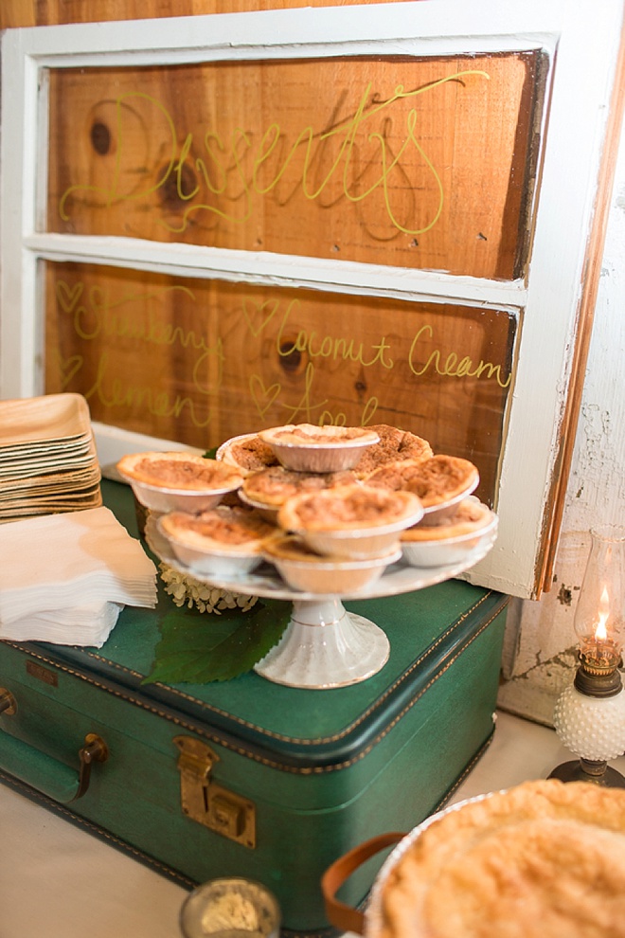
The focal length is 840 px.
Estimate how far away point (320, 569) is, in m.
0.814
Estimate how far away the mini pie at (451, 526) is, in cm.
89.2
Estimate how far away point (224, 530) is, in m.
0.872
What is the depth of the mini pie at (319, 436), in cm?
98.7
